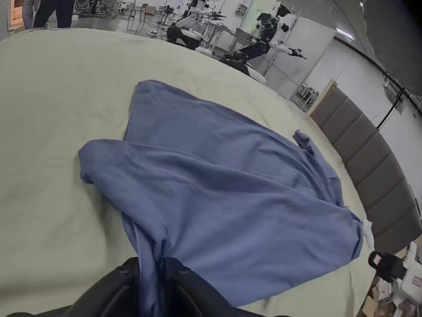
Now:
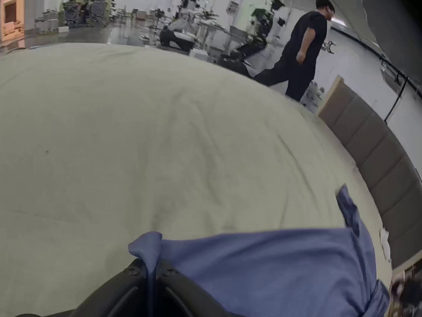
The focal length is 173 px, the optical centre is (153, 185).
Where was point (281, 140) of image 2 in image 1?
[259, 113]
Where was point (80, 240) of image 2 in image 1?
[109, 123]
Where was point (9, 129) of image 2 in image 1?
[53, 74]
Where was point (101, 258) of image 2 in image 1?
[123, 132]
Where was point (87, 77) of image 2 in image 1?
[108, 53]
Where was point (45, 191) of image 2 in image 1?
[86, 102]
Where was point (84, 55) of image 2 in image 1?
[103, 39]
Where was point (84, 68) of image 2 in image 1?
[105, 47]
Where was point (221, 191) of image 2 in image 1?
[201, 121]
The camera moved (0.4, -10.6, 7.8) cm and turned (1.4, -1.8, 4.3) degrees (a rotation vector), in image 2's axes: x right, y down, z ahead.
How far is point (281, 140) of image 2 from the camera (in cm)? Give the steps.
Match in image 1: (259, 113)
Lens distortion: too large to triangulate
Estimated depth ≈ 30.4 cm
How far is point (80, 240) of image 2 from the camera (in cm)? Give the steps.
Match in image 1: (109, 123)
Lens distortion: too large to triangulate
Estimated depth ≈ 12.0 cm
